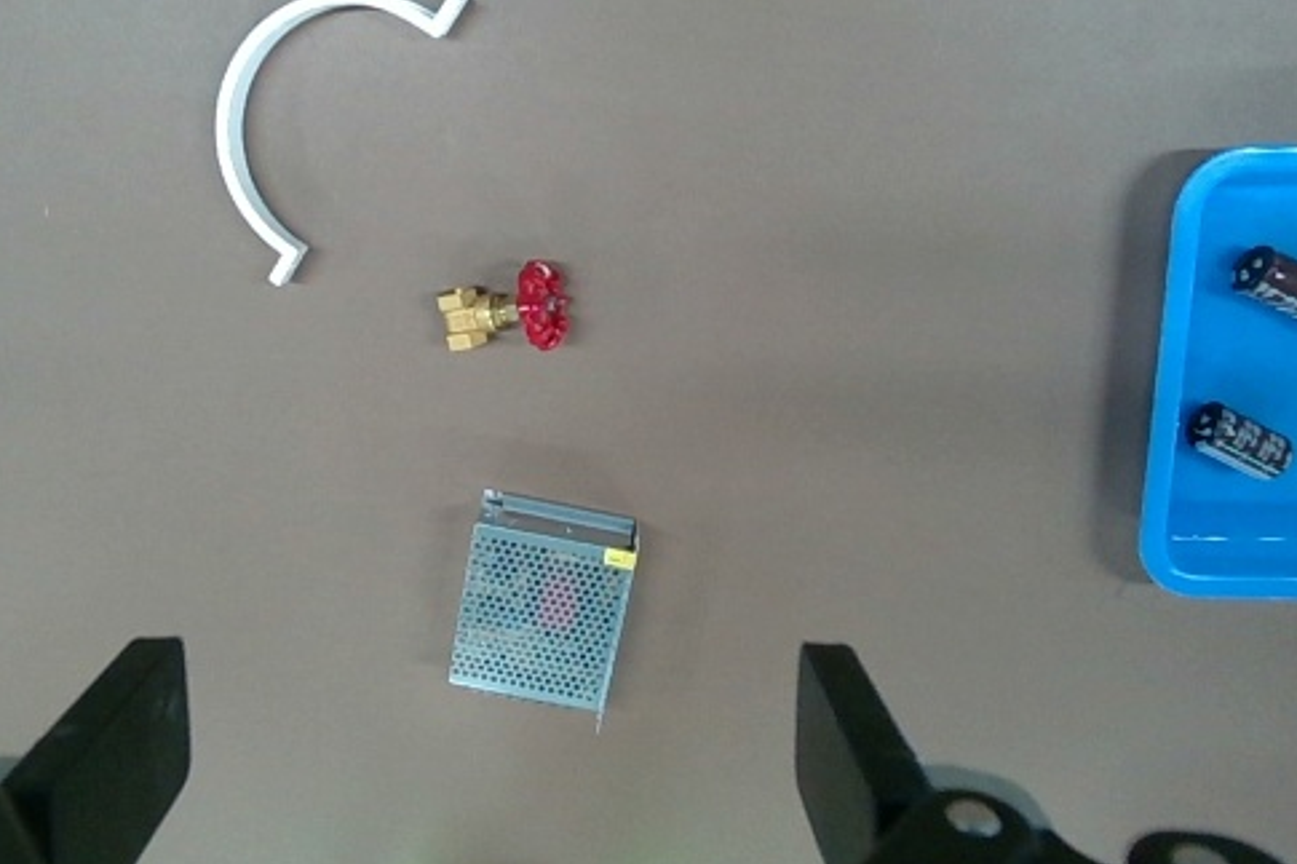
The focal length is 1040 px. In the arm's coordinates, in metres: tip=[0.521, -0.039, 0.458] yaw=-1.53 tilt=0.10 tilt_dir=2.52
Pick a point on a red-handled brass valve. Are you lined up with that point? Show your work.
Red-handled brass valve: at (474, 311)
Going straight down, the gripper lands at: (586, 284)
Error right in the image ≈ -0.065 m
Error up in the image ≈ -0.012 m
Image right, in the arm's axes = (cos(yaw), sin(yaw)) = (cos(-1.53), sin(-1.53)) = (0.041, -0.999)
Image up, in the arm's axes = (-sin(yaw), cos(yaw)) = (0.999, 0.041)
Move = error right × image right + error up × image up = -0.065 × (0.041, -0.999) + (-0.012) × (0.999, 0.041) = (-0.015, 0.064) m
Target = tip + move = (0.521, -0.039) + (-0.015, 0.064) = (0.506, 0.025) m
Length of the move = √((-0.015)² + 0.064²) = 0.066 m
Lined up (within 0.02 m)? 0.066 ≥ 0.02, so no
